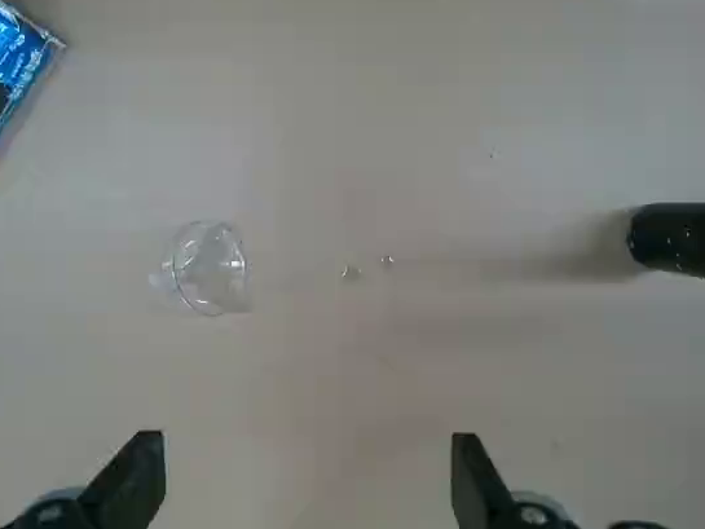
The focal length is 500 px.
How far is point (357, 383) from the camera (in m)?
0.657
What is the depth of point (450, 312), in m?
0.649
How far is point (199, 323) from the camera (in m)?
0.639
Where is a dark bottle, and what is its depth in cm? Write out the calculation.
Pixel: (687, 238)
Opposite edges: (688, 203), (688, 273)
Size in the image = 273 − 203 = 70 px
Actual size ≈ 8.2 cm
Distance = focal length × actual size / size in the image = 500 × 8.2 / 70 = 58.6 cm
